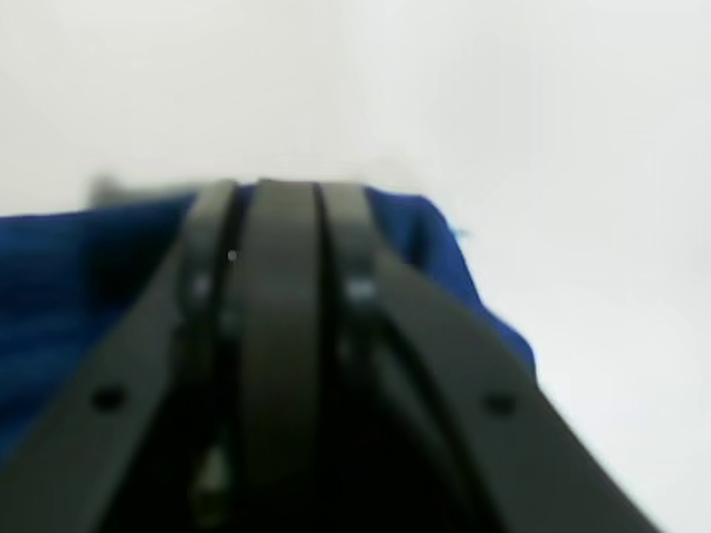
Depth to the spot at (x=172, y=367), please.
~3 inches.
Depth to the spot at (x=436, y=122), please.
~5 inches.
Depth to the spot at (x=506, y=89), please.
~5 inches.
Depth to the spot at (x=670, y=407), please.
~6 inches.
Depth to the spot at (x=69, y=503), please.
~3 inches.
Depth to the spot at (x=472, y=132), please.
~5 inches.
Does the spot at (x=489, y=89) sit beyond the 10 inches mark from the camera?
No.
The spot at (x=670, y=407) and the spot at (x=489, y=89): distance?
~2 inches.
